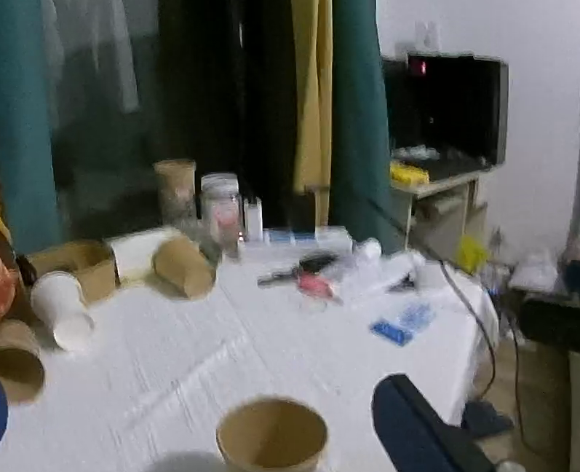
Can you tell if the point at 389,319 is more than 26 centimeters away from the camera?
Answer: yes
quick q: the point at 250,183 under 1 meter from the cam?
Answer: no
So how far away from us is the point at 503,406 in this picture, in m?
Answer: 1.451 meters
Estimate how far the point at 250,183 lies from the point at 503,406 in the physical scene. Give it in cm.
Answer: 121.8 centimeters
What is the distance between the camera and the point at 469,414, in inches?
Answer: 54.8 inches
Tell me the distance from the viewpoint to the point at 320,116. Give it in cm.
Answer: 118.0 centimeters
